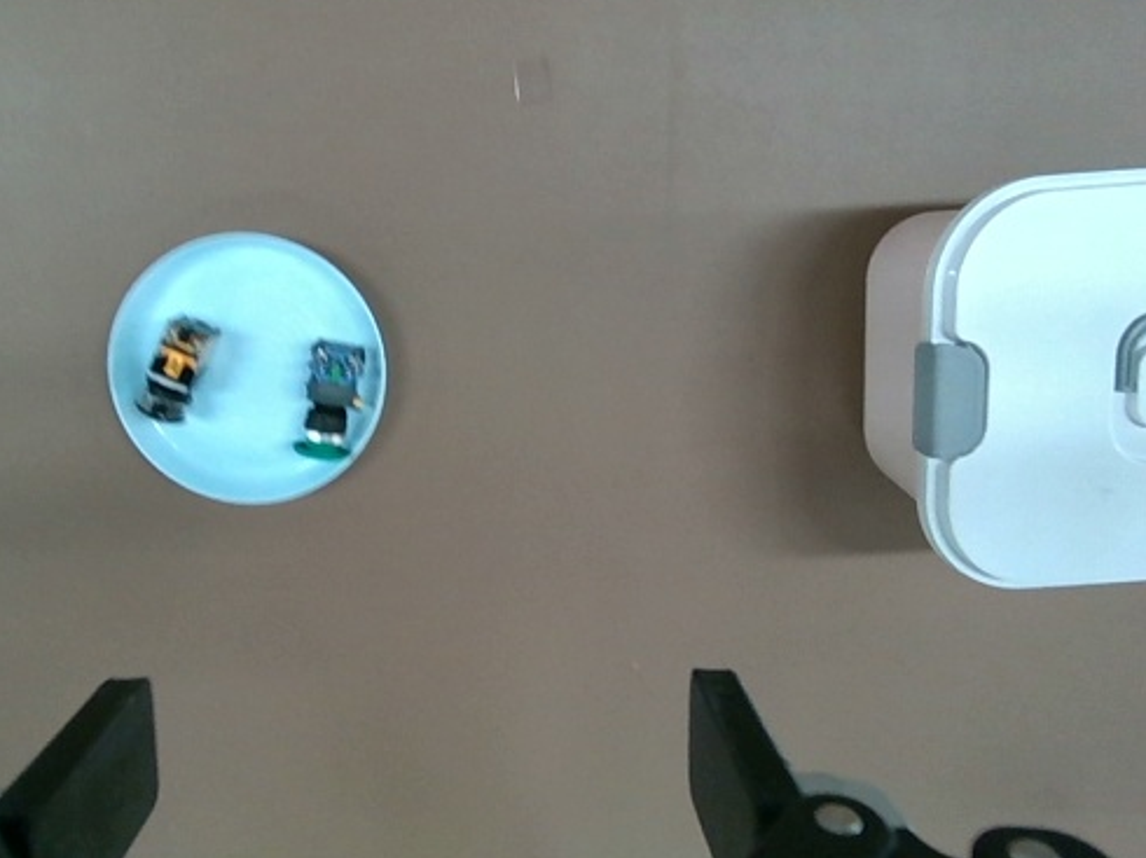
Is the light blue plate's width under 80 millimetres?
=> No
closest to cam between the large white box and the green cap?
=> The large white box
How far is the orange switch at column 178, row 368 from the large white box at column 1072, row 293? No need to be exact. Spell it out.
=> Five hundred twenty-five millimetres
